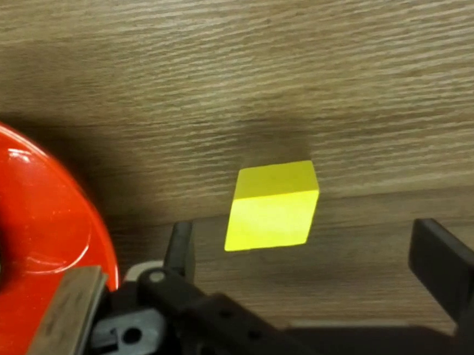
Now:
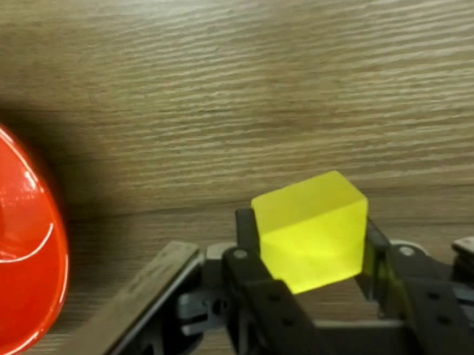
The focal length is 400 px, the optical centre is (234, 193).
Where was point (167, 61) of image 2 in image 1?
[203, 72]
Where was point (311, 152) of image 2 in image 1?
[350, 158]
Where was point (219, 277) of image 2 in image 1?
on the gripper
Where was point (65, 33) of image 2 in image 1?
[96, 48]
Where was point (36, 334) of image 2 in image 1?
hidden
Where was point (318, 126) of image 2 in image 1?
[357, 132]
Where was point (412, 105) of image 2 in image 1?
[454, 108]
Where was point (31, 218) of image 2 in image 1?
[68, 231]
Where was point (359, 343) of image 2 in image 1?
on the gripper
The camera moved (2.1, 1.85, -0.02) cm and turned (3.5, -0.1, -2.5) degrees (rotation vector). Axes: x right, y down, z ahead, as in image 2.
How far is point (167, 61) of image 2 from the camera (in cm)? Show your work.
Same point in image 1: (203, 72)
Lens distortion: small
With the camera's turn undone = (203, 72) rotated by (-3.5, 0.1, 2.5) degrees = (209, 97)
Disparity in x = 209 - 167 = 42 px
Pixels from centre = 209 - 234 = -25 px
Depth = (focal length · move right - pixels from centre · move ahead) / disparity = (400 · 2.1 - (-25) · (-0.02)) / 42 = (840 - 0.5) / 42 = 839.5 / 42 = 20.0 cm
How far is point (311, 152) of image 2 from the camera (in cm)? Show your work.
Same point in image 1: (350, 158)
Lens distortion: small
With the camera's turn undone = (350, 158) rotated by (-3.5, 0.1, 2.5) degrees = (351, 188)
Disparity in x = 351 - 311 = 40 px
Pixels from centre = 351 - 234 = 117 px
Depth = (focal length · move right - pixels from centre · move ahead) / disparity = (400 · 2.1 - 117 · (-0.02)) / 40 = (840 - (-2.34)) / 40 = 842.34 / 40 = 21.1 cm
